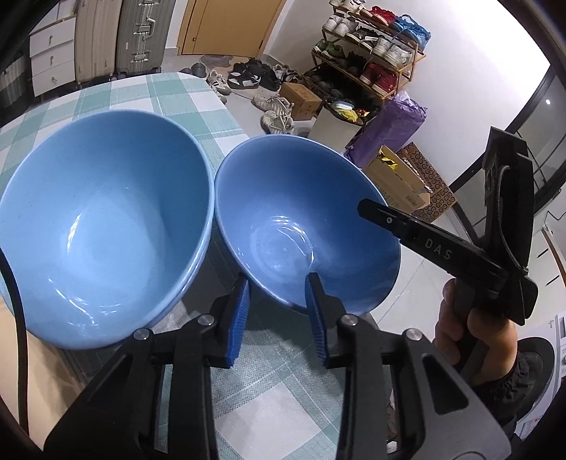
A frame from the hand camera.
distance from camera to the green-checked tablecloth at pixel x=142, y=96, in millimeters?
327 mm
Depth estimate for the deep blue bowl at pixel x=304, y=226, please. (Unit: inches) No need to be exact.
10 in
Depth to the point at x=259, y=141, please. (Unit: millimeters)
204 mm
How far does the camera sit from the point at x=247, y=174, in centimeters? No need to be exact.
20 cm
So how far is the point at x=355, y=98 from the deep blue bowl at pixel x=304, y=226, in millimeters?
1655 mm
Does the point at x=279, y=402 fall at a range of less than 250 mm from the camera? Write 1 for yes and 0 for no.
1
